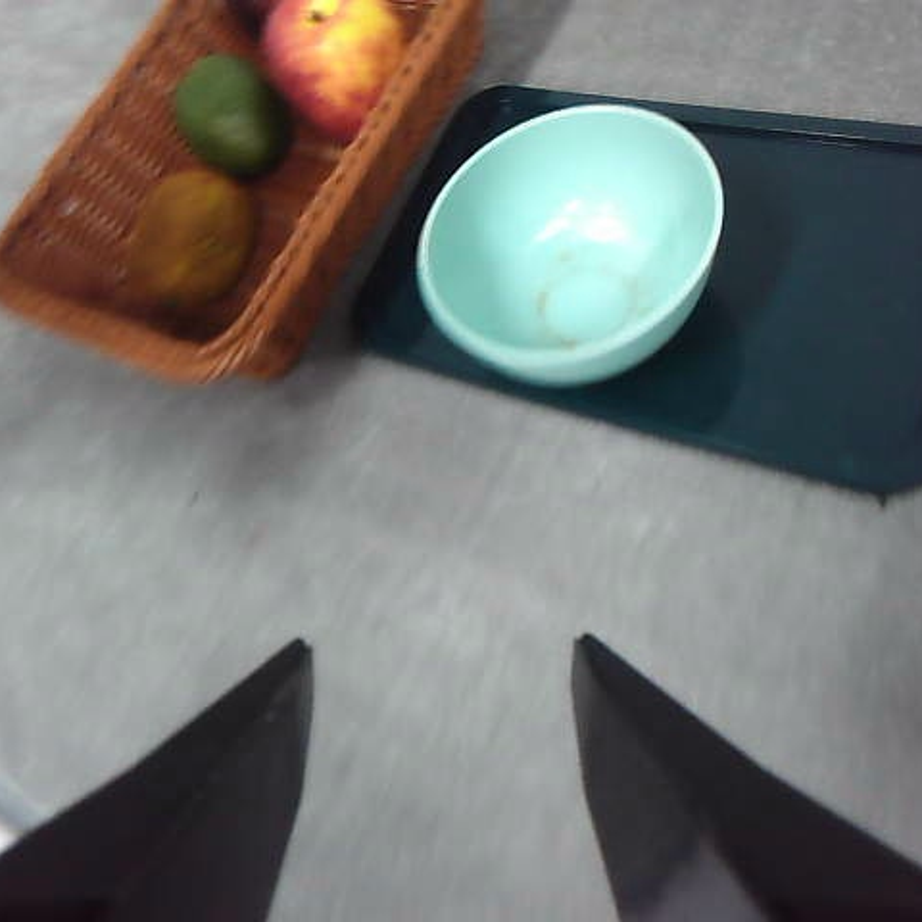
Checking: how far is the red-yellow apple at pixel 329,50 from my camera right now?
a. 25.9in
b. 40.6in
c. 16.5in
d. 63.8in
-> c
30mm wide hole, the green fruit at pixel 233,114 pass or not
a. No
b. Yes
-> a
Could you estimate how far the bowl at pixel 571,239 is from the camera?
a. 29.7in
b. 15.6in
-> b
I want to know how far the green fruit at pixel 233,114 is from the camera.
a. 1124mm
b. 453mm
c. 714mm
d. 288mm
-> b
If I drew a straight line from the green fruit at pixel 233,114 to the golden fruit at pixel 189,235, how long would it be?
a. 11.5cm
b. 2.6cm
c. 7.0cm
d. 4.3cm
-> c
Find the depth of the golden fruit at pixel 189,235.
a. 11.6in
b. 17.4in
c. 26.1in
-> b
